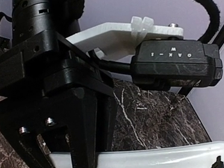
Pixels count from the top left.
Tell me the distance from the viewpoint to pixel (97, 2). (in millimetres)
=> 590 mm
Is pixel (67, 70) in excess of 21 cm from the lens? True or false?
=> false
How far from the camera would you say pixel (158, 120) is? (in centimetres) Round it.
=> 62 cm
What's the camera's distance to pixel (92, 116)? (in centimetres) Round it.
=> 11 cm
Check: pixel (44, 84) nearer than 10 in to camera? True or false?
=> true
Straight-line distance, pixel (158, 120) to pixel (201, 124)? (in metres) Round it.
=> 0.20 m
